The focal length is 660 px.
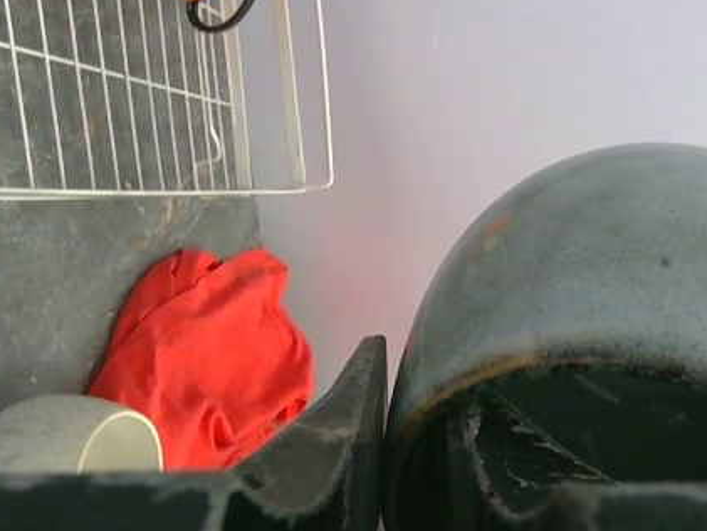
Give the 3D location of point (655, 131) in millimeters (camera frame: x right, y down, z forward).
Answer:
(333, -147, 689)

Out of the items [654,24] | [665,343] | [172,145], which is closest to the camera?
[665,343]

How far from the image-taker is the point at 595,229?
9.6cm

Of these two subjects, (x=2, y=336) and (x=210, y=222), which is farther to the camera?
(x=210, y=222)

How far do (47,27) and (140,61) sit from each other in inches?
4.18

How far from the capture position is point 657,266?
0.289ft

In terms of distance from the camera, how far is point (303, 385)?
2.253 feet

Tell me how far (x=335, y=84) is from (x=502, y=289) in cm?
72.4

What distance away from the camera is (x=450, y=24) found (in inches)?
28.86

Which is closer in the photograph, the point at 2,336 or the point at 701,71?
the point at 2,336

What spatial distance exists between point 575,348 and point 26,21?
19.19 inches

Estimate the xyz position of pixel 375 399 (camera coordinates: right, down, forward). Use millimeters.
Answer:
(4, 22, 107)

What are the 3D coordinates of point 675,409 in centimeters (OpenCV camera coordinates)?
(7.2, 3.2, 14.0)

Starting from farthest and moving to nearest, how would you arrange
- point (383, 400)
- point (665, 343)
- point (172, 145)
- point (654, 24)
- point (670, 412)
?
point (654, 24) → point (172, 145) → point (670, 412) → point (383, 400) → point (665, 343)

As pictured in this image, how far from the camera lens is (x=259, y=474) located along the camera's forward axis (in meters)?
0.077

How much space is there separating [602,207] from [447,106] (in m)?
0.681

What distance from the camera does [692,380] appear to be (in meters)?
0.082

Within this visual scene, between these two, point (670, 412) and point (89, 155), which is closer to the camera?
point (670, 412)

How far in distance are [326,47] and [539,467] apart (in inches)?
29.96

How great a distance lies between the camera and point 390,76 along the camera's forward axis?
76.5 centimetres

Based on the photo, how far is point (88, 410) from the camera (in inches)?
15.28

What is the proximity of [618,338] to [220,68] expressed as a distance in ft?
2.303

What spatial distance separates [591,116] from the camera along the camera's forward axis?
27.81 inches
